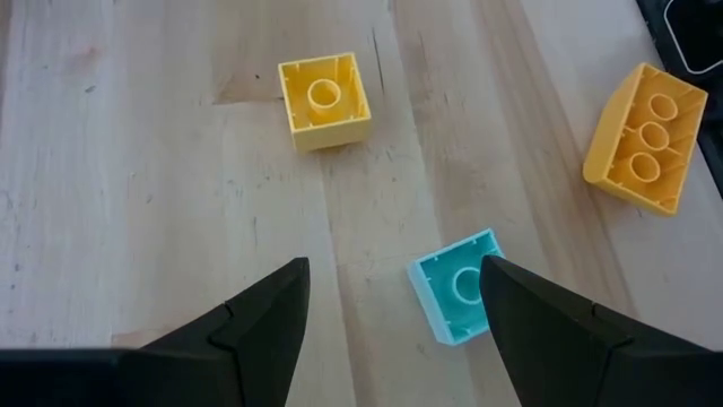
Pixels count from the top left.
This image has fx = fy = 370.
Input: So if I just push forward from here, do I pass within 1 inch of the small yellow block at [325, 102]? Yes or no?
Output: no
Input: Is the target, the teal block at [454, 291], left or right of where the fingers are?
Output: right
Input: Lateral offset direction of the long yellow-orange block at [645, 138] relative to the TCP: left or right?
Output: right
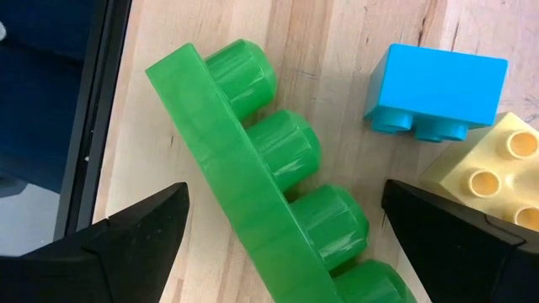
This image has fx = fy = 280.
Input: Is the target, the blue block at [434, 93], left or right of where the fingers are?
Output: right
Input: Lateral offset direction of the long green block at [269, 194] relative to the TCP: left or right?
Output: left
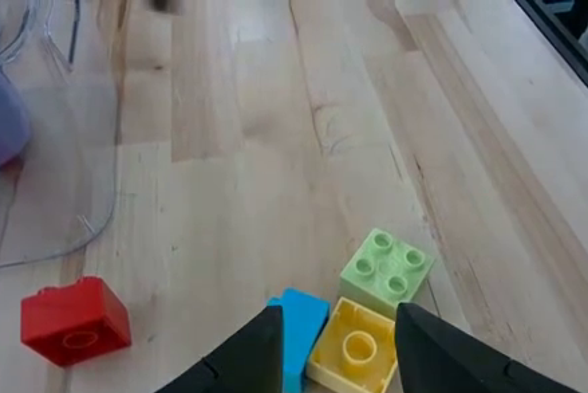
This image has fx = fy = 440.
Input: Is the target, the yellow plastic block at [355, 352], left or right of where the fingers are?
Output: right
